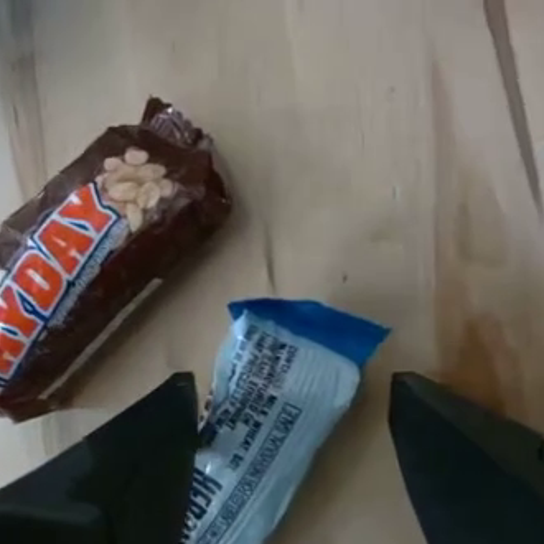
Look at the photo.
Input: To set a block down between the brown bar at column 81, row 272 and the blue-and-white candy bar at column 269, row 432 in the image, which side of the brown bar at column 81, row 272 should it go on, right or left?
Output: Right
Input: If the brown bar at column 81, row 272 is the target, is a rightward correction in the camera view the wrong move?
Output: Yes
